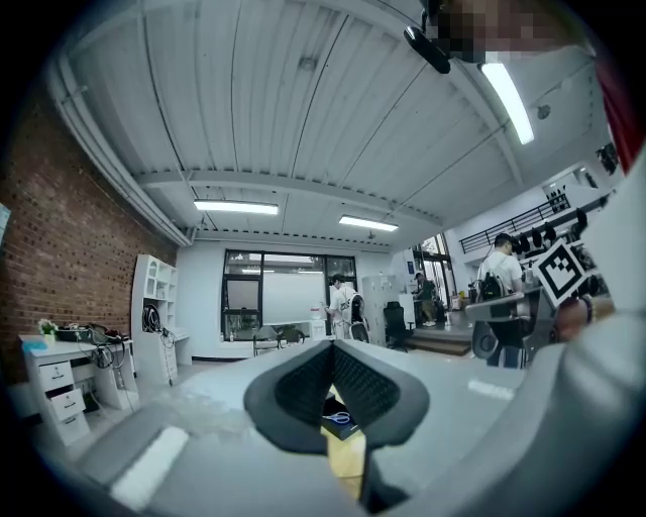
What's the z-distance of the point at <227, 261> from the camera? [metres] No need to be exact. Answer in a sentence. As far as I can tell, the point at <227, 261> is 3.1 meters from the camera.
Depth to the point at <417, 294>, please. [metres] No need to be exact. Answer in a sentence. The range from the camera to the point at <417, 294> is 4.1 meters.
Quick one: depth of the point at <286, 196>? [metres] No need to be exact. Answer in a sentence. Relative to the camera, the point at <286, 196> sits at a depth of 2.2 meters.
Checking: how far is the point at <390, 225> from my camera right now? [metres] No need to be exact. Answer in a sentence. The range from the camera to the point at <390, 225> is 2.5 meters.
